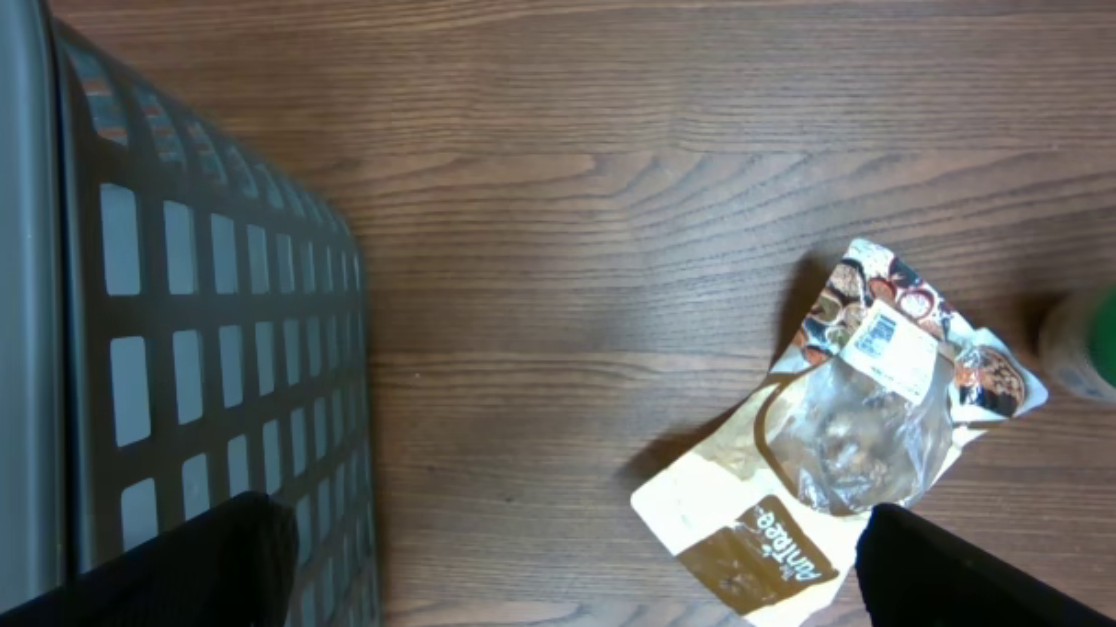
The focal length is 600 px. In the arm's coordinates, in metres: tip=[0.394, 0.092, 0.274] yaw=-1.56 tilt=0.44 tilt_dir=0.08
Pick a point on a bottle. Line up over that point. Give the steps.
Bottle: pixel (1096, 341)
Where the gripper would land: (583, 363)
Offset right in the image ≈ 0.258 m
Offset up in the image ≈ 0.021 m
Image right, in the arm's axes = (cos(yaw), sin(yaw)) = (cos(-1.56), sin(-1.56)) = (0.011, -1.000)
Image up, in the arm's axes = (-sin(yaw), cos(yaw)) = (1.000, 0.011)
Move = offset right × image right + offset up × image up = 0.258 × (0.011, -1.000) + 0.021 × (1.000, 0.011) = (0.024, -0.258) m
New position = tip + move = (0.394, 0.092) + (0.024, -0.258) = (0.418, -0.166) m
Distance to move = √(0.024² + (-0.258)²) = 0.259 m
Lined up already (within 0.02 m)? 0.259 ≥ 0.02, so no
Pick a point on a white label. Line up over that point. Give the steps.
White label: pixel (888, 350)
Where the gripper would land: (583, 363)
Offset right in the image ≈ 0.164 m
Offset up in the image ≈ 0.014 m
Image right, in the arm's axes = (cos(yaw), sin(yaw)) = (cos(-1.56), sin(-1.56)) = (0.011, -1.000)
Image up, in the arm's axes = (-sin(yaw), cos(yaw)) = (1.000, 0.011)
Move = offset right × image right + offset up × image up = 0.164 × (0.011, -1.000) + 0.014 × (1.000, 0.011) = (0.016, -0.164) m
New position = tip + move = (0.394, 0.092) + (0.016, -0.164) = (0.410, -0.072) m
Distance to move = √(0.016² + (-0.164)²) = 0.165 m
Lined up already (within 0.02 m)? 0.165 ≥ 0.02, so no
